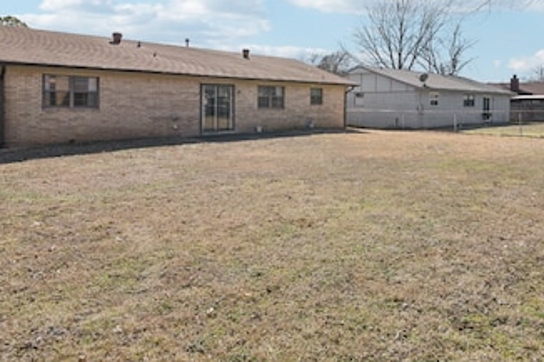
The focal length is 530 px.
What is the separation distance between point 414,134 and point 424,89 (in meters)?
6.27

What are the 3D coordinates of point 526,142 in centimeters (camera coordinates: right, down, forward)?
(937, -139, 1850)

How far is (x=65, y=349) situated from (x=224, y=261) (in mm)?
1915

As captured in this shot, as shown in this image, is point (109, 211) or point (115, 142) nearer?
point (109, 211)

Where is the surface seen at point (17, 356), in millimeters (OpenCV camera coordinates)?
(-1613, 1105, 3778)

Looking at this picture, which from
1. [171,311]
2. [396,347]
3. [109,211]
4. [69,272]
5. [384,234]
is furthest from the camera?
[109,211]

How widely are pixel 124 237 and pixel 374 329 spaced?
3.56 metres

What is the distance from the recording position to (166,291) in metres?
4.78

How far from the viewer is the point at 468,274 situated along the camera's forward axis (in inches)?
193

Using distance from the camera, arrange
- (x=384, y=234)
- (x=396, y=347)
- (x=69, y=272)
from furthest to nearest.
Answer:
(x=384, y=234), (x=69, y=272), (x=396, y=347)

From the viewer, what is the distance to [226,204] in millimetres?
8163

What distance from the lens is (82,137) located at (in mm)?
17252

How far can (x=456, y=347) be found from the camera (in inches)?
142

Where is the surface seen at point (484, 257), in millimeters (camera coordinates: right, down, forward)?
(2204, 787, 5364)

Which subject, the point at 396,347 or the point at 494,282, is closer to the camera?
the point at 396,347

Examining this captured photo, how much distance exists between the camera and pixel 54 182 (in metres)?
10.2

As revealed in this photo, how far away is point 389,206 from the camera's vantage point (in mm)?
7867

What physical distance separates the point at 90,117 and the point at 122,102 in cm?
117

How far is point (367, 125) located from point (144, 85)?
15.6 m

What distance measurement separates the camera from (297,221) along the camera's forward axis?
23.0 ft

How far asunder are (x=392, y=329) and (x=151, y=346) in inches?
66.0

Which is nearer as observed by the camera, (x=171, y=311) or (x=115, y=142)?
(x=171, y=311)

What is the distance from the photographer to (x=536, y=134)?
79.2ft
